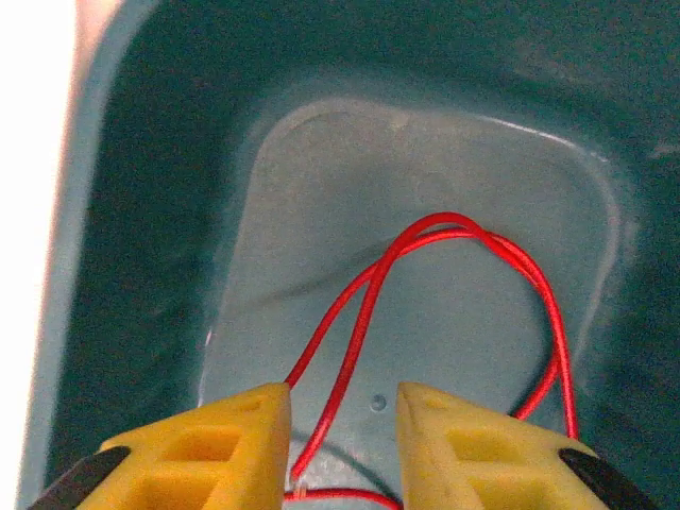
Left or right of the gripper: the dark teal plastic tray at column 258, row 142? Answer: Should be left.
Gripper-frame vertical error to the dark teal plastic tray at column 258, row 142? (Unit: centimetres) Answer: Move the gripper 4.3 centimetres up.
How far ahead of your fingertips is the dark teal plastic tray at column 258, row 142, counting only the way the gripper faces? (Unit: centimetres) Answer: 7.1 centimetres more.
